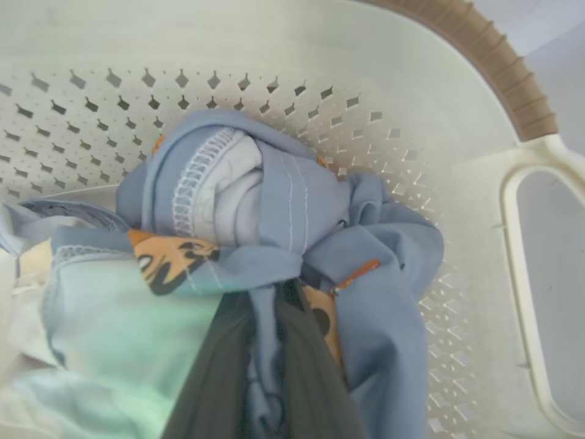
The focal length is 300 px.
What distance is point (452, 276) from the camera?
146mm

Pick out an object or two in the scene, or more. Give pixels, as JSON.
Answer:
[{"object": "basket", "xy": [67, 86]}, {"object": "side handle", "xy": [572, 164]}, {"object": "clothes", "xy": [273, 201]}]

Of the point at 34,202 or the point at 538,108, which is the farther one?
the point at 34,202

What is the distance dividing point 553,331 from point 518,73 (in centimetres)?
31.5

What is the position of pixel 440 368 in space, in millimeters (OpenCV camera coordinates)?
(75, 76, 157)

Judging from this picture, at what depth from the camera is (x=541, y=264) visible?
30.2cm

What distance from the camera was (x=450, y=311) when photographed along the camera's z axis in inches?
5.88

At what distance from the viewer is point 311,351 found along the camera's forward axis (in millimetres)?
65

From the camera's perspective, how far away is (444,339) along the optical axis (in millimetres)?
154

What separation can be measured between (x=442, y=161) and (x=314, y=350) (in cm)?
10.3

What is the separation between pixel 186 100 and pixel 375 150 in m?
0.093

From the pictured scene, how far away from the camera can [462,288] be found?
0.465 ft

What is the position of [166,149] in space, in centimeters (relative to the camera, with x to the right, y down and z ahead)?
(-4.0, -2.2, 9.2)

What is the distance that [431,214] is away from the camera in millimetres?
146

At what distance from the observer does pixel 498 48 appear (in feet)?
0.321

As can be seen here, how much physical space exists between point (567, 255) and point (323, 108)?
0.335m

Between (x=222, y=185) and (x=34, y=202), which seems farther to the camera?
(x=34, y=202)
